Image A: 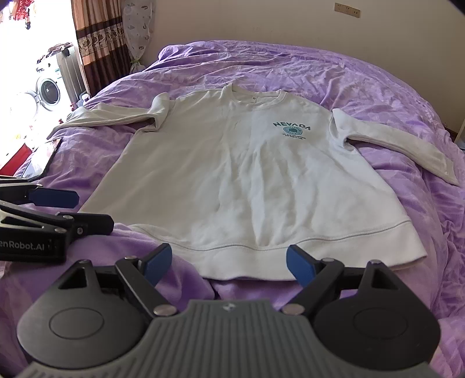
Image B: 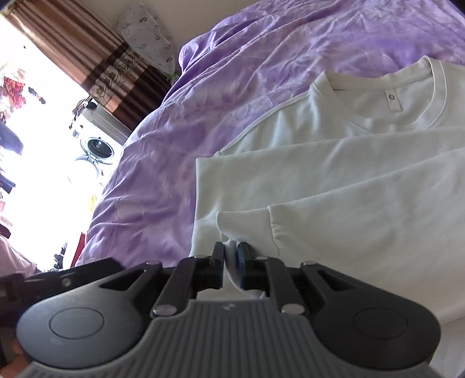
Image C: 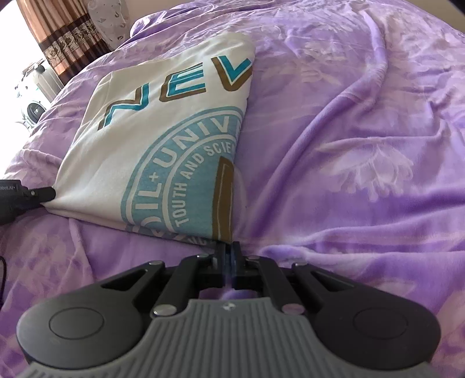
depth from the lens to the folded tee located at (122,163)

17 cm

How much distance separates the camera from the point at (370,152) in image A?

38 cm

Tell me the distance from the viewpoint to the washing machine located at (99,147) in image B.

180 cm

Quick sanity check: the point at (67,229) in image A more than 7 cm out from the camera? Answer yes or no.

Yes

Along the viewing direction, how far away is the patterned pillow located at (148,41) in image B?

131 cm

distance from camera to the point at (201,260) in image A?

24 cm

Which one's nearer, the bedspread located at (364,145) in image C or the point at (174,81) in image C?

The bedspread located at (364,145) in image C

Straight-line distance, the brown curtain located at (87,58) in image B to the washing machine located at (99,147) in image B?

97 cm

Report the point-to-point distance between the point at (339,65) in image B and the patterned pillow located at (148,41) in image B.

169 cm

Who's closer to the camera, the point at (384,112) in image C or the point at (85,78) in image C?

The point at (384,112) in image C

